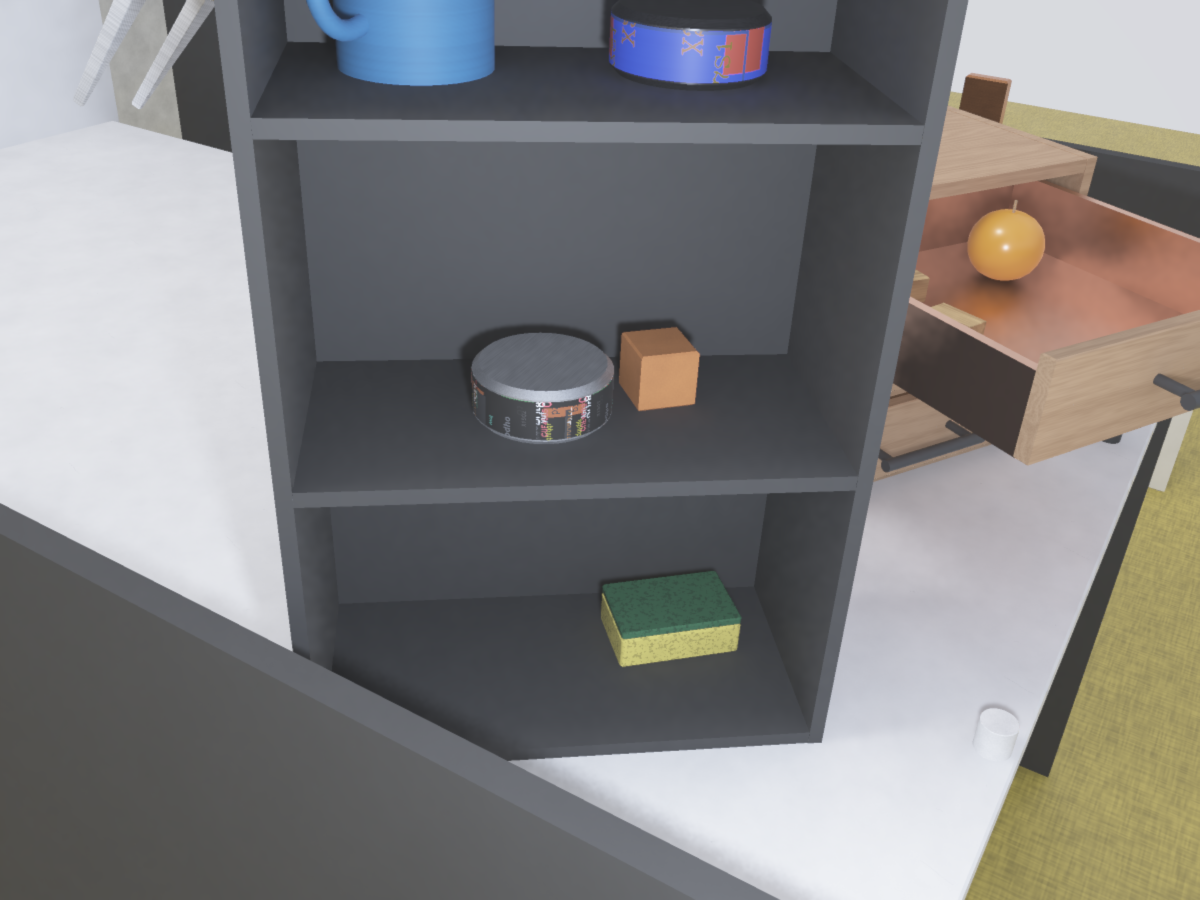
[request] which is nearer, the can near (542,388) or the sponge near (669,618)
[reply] The can.
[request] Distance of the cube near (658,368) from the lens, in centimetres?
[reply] Approximately 70.1cm.
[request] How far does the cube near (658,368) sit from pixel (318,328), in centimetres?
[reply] Approximately 22.1cm.
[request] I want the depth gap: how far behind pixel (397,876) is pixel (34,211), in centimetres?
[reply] Approximately 92.3cm.
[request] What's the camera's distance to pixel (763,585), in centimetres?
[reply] Approximately 86.8cm.
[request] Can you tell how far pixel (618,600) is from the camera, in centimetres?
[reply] Approximately 82.3cm.
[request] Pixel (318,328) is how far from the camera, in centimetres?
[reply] Approximately 74.0cm.
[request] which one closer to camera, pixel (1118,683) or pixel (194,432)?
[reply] Pixel (194,432).
